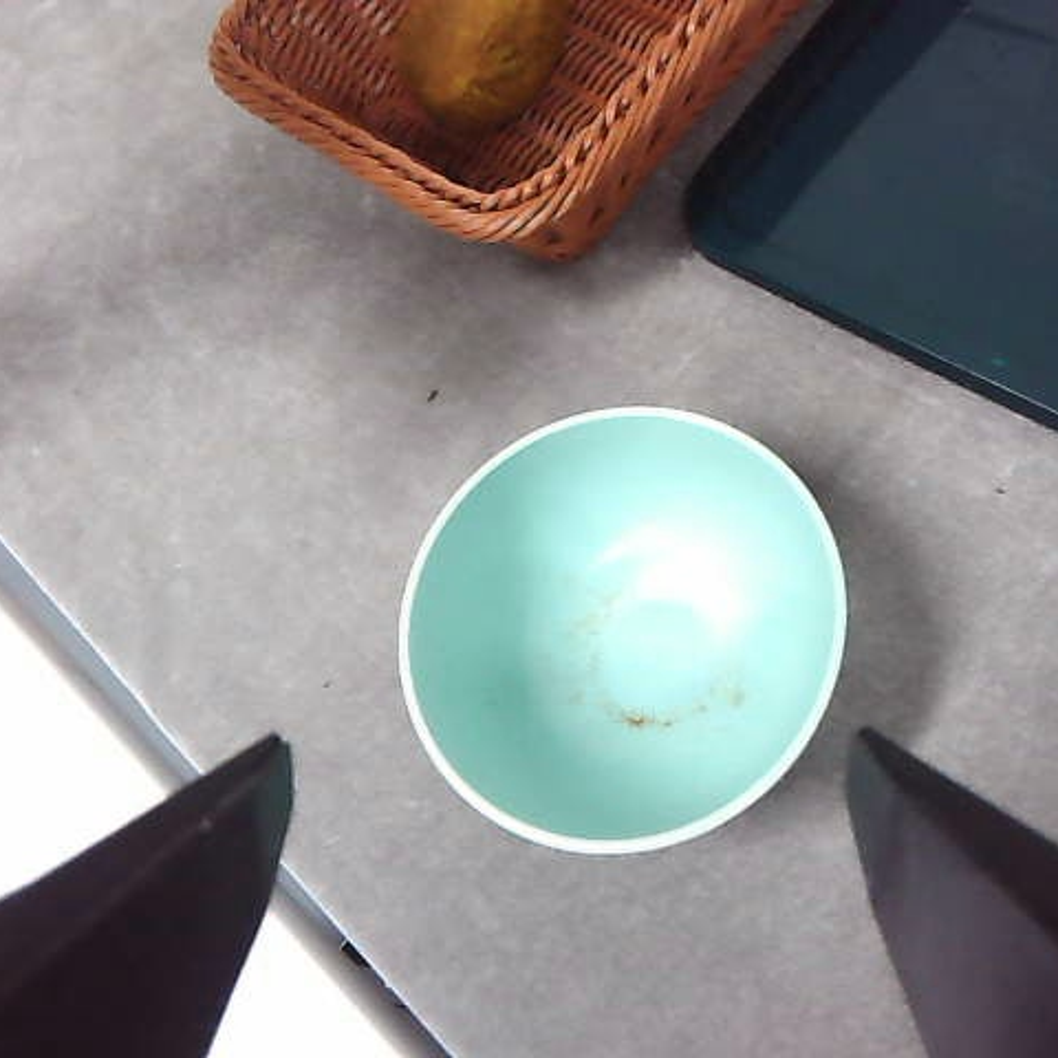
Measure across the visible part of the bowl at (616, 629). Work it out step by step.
Actual span ≈ 11.9 cm
Edge pixels: (623, 408), (623, 854)
Span in pixels = 854 - 408 = 446 px
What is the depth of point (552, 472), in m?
0.295
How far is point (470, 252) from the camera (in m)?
0.392
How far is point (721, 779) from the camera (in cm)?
26.8
